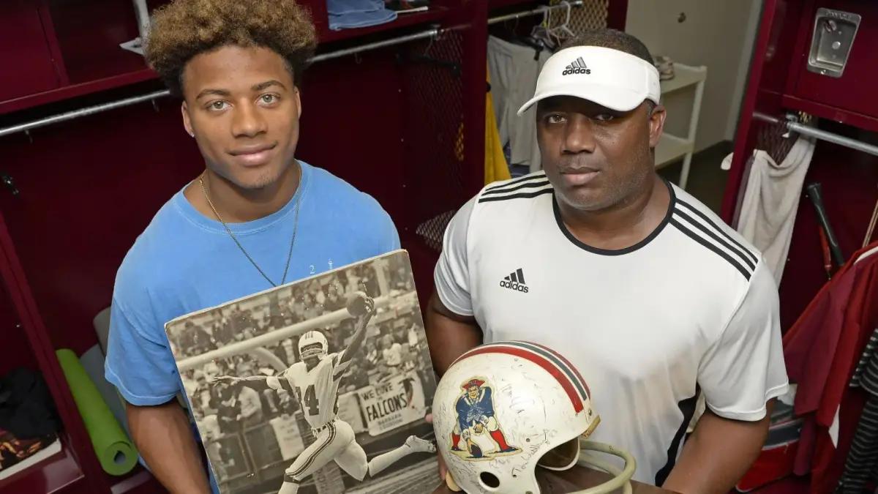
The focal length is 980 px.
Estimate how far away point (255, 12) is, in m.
1.47
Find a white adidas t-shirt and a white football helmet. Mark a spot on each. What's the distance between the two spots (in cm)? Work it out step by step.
White adidas t-shirt: at (624, 312), depth ≈ 151.4 cm
White football helmet: at (515, 420), depth ≈ 140.2 cm
Difference in the image plane ≈ 23.0 cm
Depth difference = 151.4 - 140.2 = 11.2 cm
Distance = sqrt(difference in the image plane^2 + depth difference^2) = sqrt(23.0^2 + 11.2^2) = 25.6 cm
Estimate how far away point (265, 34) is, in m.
1.48
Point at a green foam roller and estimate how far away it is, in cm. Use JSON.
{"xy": [97, 418], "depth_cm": 214.7}
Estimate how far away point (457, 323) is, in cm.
174.0
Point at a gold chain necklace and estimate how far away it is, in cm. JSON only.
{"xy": [238, 243], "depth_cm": 151.6}
